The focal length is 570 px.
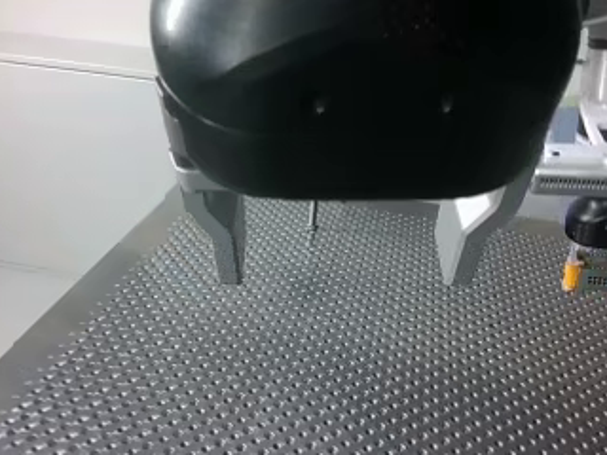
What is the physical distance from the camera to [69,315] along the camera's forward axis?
2.159ft

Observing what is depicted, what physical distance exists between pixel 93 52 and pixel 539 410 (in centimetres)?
162.5

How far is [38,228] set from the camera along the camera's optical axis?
6.460 ft

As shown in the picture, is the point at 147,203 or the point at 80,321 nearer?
the point at 80,321

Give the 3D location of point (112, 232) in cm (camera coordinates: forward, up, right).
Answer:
(190.4, -1.6, -63.0)

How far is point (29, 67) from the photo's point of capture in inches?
66.03

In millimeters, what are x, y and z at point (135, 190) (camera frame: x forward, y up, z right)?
(1808, 116, -526)

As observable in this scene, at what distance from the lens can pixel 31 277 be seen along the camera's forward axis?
2.073 m

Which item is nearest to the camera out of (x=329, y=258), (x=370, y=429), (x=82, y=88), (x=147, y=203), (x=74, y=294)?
(x=370, y=429)

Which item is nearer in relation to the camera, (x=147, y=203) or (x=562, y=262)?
(x=562, y=262)

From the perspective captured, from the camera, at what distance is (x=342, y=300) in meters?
0.727

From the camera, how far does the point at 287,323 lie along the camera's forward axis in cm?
67.8

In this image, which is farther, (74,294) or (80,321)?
(74,294)

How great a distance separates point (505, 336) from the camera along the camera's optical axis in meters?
0.687

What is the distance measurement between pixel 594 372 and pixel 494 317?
127mm

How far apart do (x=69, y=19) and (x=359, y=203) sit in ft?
4.402

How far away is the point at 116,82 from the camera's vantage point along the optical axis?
1635mm

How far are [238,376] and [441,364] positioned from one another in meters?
0.223

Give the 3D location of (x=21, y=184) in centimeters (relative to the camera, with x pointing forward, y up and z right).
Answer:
(189.5, 13.9, -92.2)

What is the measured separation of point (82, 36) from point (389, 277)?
1513 mm

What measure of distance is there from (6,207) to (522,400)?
6.088ft

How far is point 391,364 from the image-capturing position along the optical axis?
62.6 cm

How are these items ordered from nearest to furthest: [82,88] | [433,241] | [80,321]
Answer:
[80,321] → [433,241] → [82,88]
